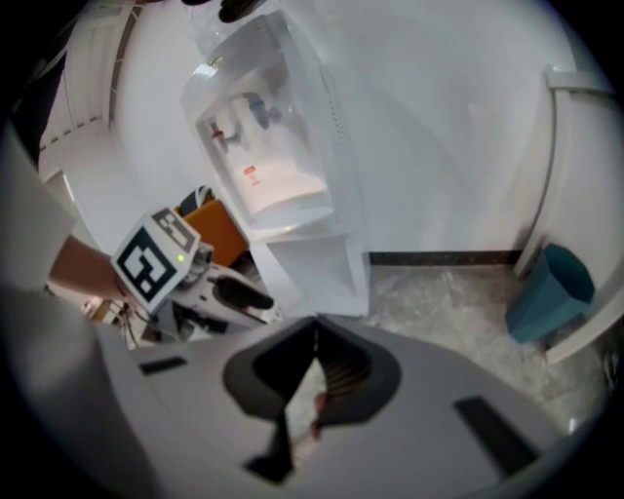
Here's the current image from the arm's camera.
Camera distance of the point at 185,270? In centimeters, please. 10.1 cm.
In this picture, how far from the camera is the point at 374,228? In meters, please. 0.578 m.
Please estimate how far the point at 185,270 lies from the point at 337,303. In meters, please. 0.537 m.
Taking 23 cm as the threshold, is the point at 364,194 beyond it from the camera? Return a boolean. True
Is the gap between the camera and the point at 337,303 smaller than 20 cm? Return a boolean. False
